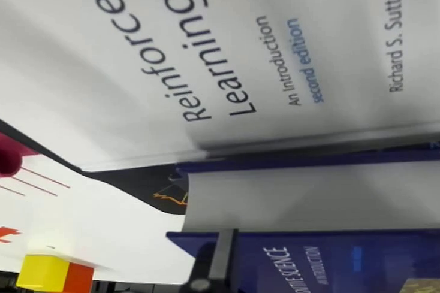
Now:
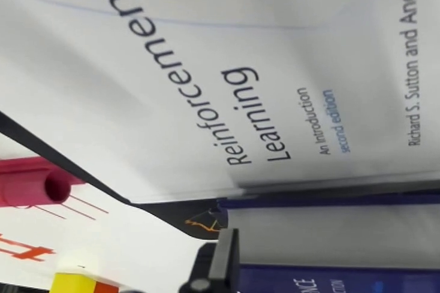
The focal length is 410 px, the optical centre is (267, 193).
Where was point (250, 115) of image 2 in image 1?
[203, 56]
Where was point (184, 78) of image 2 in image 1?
[116, 5]
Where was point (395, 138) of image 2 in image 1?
[375, 82]
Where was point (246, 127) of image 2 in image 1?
[200, 71]
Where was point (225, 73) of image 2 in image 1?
out of view
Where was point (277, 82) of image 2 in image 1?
[231, 11]
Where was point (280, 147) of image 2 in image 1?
[242, 97]
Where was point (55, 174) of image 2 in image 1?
[2, 144]
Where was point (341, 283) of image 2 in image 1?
[317, 250]
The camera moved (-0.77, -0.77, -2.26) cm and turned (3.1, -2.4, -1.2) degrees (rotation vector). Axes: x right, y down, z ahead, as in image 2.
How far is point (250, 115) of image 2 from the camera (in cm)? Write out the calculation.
In image 1: (203, 56)
Lens distortion: small
With the camera's turn undone = (203, 56) rotated by (-3.1, 2.4, 1.2) degrees = (224, 80)
Disparity in y = 80 − 115 = -35 px
Pixels from centre = 80 − 193 = -113 px
Depth = (focal length × move down − pixels from centre × move ahead) ÷ disparity = (410 × (-0.77) − (-113) × (-2.26)) ÷ (-35) = (-315.7 − 255.38) ÷ (-35) = -571.08 ÷ (-35) = 16.3 cm
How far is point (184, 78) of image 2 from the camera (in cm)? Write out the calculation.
In image 1: (116, 5)
Lens distortion: small
With the camera's turn undone = (116, 5) rotated by (-3.1, 2.4, 1.2) degrees = (142, 31)
Disparity in y = 31 − 78 = -47 px
Pixels from centre = 31 − 193 = -162 px
Depth = (focal length × move down − pixels from centre × move ahead) ÷ disparity = (410 × (-0.77) − (-162) × (-2.26)) ÷ (-47) = (-315.7 − 366.12) ÷ (-47) = -681.82 ÷ (-47) = 14.5 cm
